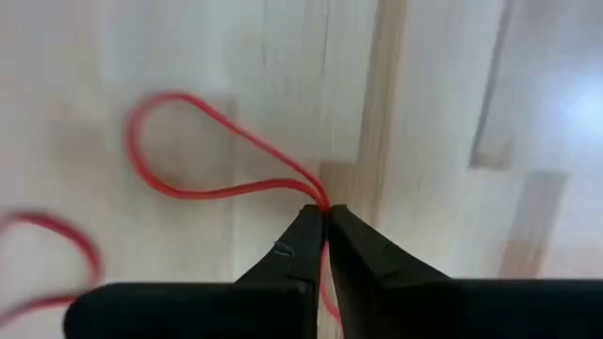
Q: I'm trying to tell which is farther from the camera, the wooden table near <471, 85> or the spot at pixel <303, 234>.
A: The wooden table near <471, 85>.
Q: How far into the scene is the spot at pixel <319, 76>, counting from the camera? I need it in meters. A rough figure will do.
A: 0.10m.
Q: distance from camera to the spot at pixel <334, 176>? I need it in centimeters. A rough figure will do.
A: 11cm.
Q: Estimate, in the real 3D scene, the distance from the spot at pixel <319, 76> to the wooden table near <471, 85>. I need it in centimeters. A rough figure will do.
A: 6cm.
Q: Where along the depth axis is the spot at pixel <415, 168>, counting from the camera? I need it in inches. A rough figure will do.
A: 5in.
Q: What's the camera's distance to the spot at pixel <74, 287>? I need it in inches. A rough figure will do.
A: 5in.
